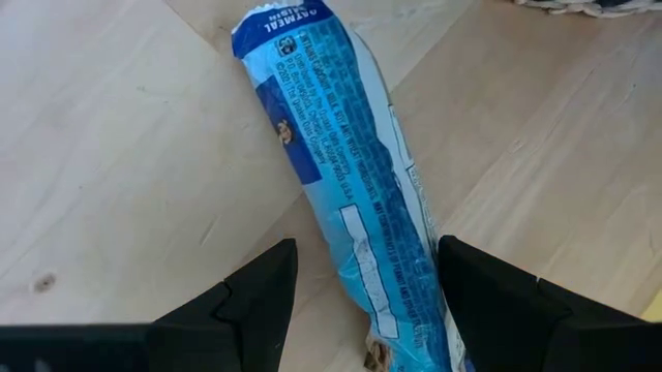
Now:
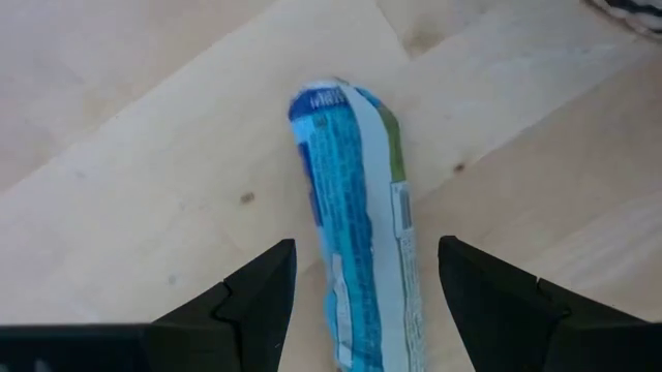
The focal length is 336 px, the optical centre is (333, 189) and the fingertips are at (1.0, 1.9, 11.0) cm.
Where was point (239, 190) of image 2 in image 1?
[28, 276]
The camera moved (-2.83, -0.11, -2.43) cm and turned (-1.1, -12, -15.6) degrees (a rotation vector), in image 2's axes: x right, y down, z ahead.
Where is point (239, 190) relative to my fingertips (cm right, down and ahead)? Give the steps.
Match in image 1: (28, 276)
Lens distortion: small
With the camera's turn undone = (28, 276) rotated by (1.1, 12, 15.6) degrees = (128, 193)
Shift in x = 128 - 239 = -111 px
Pixels from centre = 128 - 333 = -205 px
Depth = (focal length × move right - pixels from centre × move ahead) / shift = (336 × (-2.83) - (-205) × (-2.43)) / (-111) = (-950.88 - 498.15) / (-111) = -1449.03 / (-111) = 13.1 cm
Right of the camera = (x - centre x) × depth / focal length = (239 - 333) × 13.1 / 336 = -3.7 cm
Down from the camera = (y - centre y) × depth / focal length = (190 - 189) × 13.1 / 336 = 0.0 cm
Offset = (right, down, depth) - fingertips = (-3.7, 0.0, 13.1) - (1.0, 1.9, 11.0) = (-4.7, -1.9, 2.1) cm
Between the fingers? no
